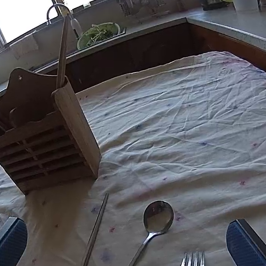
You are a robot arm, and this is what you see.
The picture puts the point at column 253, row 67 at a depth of forty-seven centimetres.
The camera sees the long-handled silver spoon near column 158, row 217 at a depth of twenty-three centimetres.
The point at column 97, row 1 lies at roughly one hundred sixty-five centimetres from the camera.
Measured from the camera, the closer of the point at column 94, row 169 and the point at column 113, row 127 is the point at column 94, row 169.
